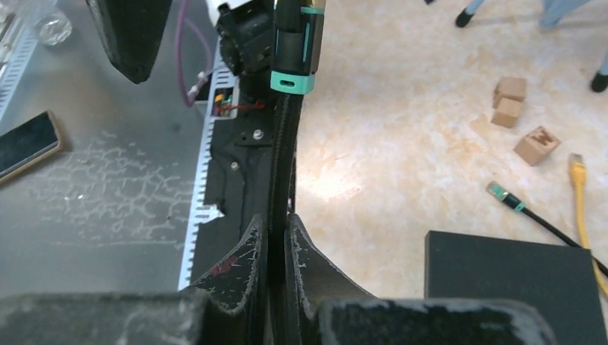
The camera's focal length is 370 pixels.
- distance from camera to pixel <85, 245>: 45.1 centimeters
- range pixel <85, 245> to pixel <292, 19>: 46.9 centimeters
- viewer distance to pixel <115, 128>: 53.3 centimeters
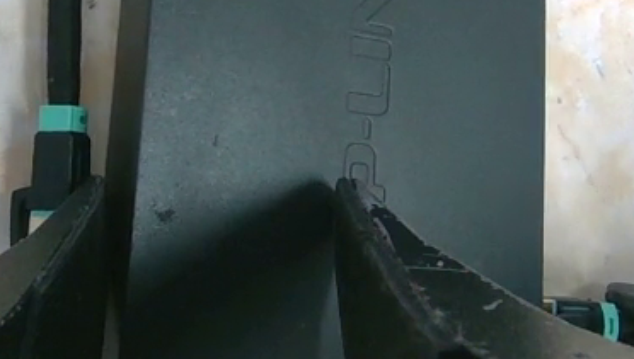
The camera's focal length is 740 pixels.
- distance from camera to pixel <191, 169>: 13.4 centimeters
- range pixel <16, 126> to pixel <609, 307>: 15.7 centimeters
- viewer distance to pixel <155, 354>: 13.2 centimeters
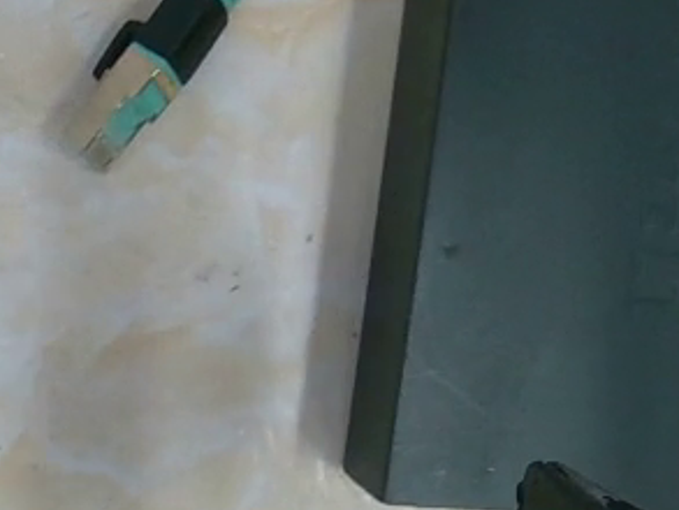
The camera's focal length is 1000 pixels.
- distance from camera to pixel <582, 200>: 19.6 centimeters
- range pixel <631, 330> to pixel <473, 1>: 6.9 centimeters
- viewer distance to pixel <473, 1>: 18.7 centimeters
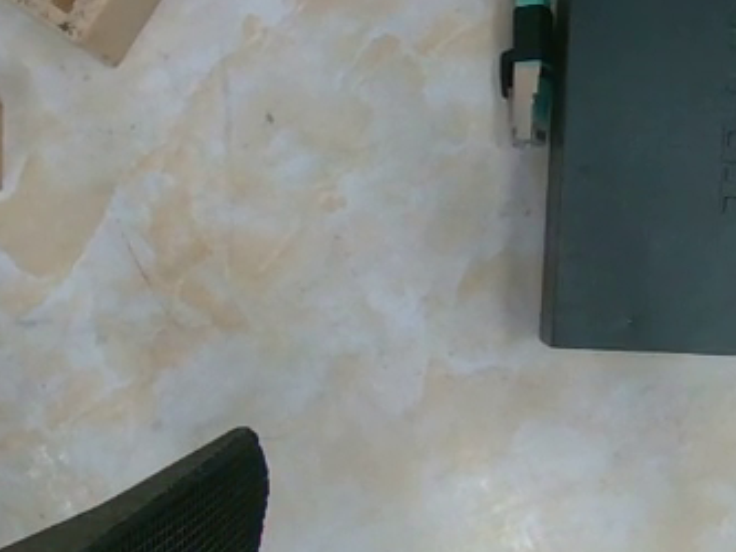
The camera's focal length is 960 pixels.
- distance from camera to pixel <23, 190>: 28.6 centimeters
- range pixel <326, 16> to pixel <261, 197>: 5.4 centimeters
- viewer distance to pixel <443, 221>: 28.1 centimeters
